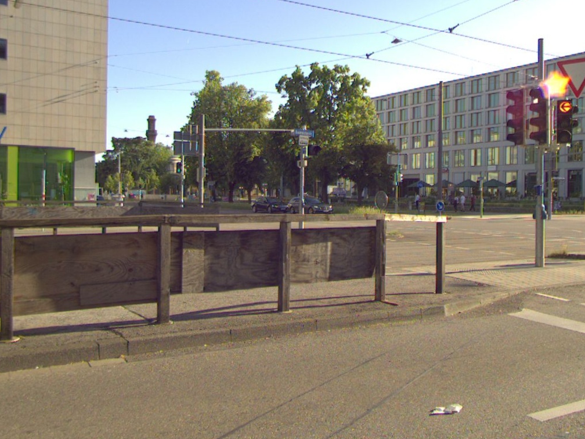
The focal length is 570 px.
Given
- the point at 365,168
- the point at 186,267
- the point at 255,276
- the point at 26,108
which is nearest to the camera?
the point at 186,267

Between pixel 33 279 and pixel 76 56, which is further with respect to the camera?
pixel 76 56

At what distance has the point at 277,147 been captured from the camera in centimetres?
7092

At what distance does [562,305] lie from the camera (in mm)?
7725

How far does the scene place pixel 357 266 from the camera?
23.6 feet

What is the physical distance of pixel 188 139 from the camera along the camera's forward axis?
34753mm

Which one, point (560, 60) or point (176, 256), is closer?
point (176, 256)

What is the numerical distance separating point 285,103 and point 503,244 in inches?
2247

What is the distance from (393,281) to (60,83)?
34.2 meters

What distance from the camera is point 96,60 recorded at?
125 feet

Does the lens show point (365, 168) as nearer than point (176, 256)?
No

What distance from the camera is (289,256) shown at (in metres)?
6.64

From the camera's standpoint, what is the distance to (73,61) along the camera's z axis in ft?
122

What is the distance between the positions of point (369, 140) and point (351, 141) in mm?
1827

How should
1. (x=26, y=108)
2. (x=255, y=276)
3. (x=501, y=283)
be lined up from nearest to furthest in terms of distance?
(x=255, y=276), (x=501, y=283), (x=26, y=108)

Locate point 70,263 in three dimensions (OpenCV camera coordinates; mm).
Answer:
(-2086, 394, 5348)

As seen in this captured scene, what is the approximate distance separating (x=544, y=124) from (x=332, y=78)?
56.4m

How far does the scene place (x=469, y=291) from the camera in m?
7.95

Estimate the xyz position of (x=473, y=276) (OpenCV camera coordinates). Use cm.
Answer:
(302, 91, 971)

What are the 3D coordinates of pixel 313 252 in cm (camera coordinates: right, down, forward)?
(25, 37, 681)

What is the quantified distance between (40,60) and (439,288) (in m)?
35.4

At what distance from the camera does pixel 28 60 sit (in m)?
35.9

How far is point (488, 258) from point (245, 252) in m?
7.53
